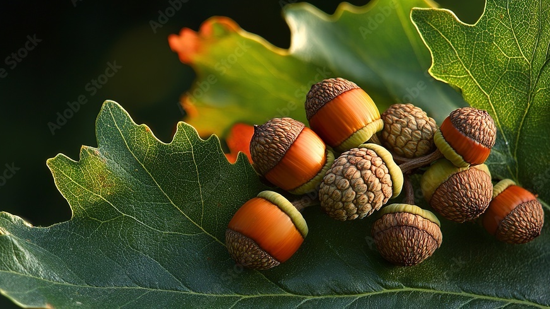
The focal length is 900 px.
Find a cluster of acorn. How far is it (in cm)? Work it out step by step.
Location: (374, 176)
Edges: (263, 176), (528, 192)
Size in pixels = sqrt((528 - 263)**2 + (192 - 176)**2) = 265 px
Actual size ~ 6.1 cm
Distance = focal length * actual size / size in pixels = 900 * 6.1 / 265 = 20.7 cm
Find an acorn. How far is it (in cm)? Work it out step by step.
Location: (360, 183)
Edges: (322, 209), (392, 160)
Size in pixels = sqrt((392 - 322)**2 + (209 - 160)**2) = 85 px
Actual size ~ 1.9 cm
Distance = focal length * actual size / size in pixels = 900 * 1.9 / 85 = 20.1 cm
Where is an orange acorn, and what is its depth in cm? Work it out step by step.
Location: (289, 155)
Edges: (255, 130), (322, 177)
Size in pixels = sqrt((322 - 255)**2 + (177 - 130)**2) = 82 px
Actual size ~ 1.9 cm
Distance = focal length * actual size / size in pixels = 900 * 1.9 / 82 = 20.9 cm
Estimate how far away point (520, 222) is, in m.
0.217
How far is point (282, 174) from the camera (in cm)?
20.7
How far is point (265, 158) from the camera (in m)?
0.208
